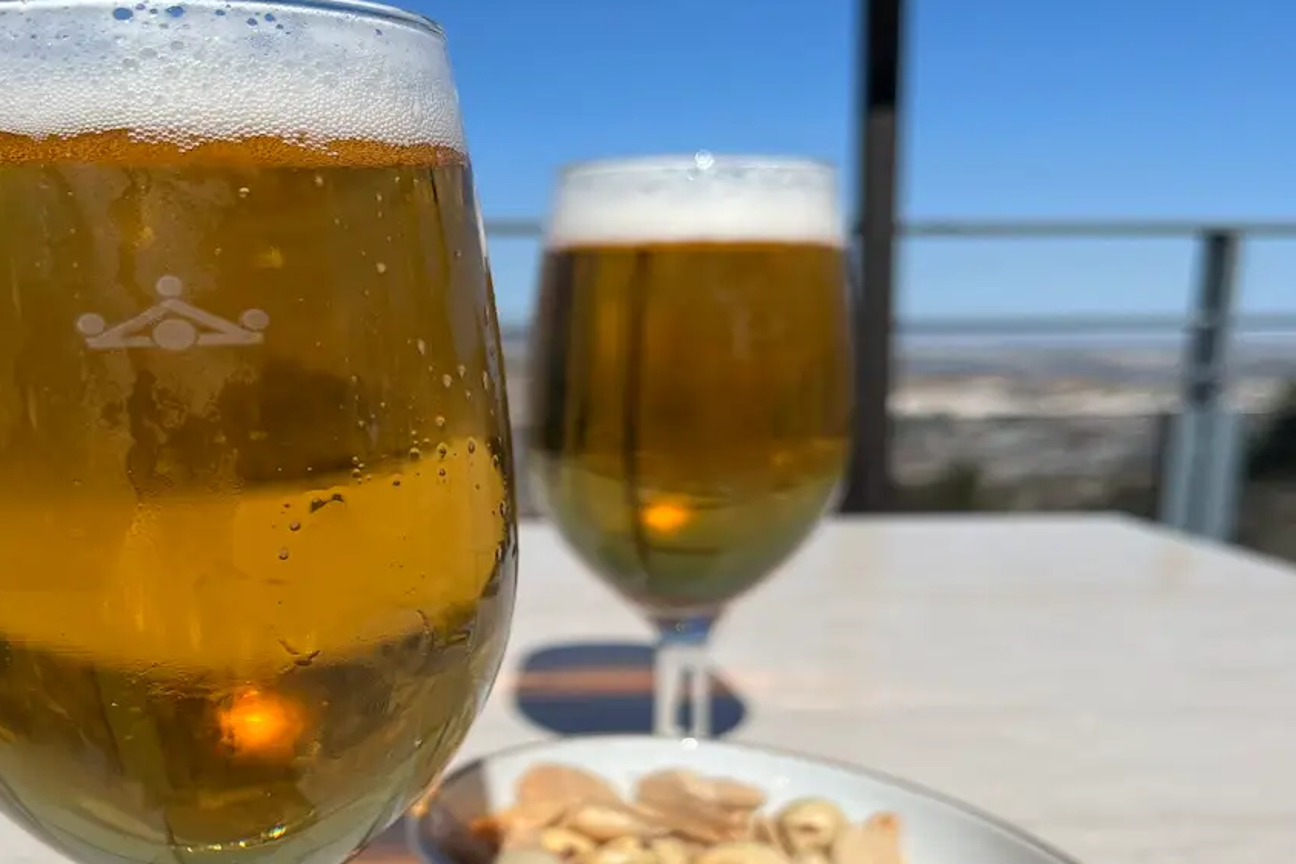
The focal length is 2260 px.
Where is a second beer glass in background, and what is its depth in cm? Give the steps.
Position in the image: (689, 386)
Opposite edges: (675, 731), (703, 154)
Size in pixels = √((703 − 675)² + (731 − 154)²) = 578 px
Actual size ≈ 12.4 cm
Depth = focal length × actual size ÷ size in pixels = 2260 × 12.4 ÷ 578 = 48.5 cm
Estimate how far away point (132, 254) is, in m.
0.303
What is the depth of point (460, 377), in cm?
32.7
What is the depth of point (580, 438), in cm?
49.1
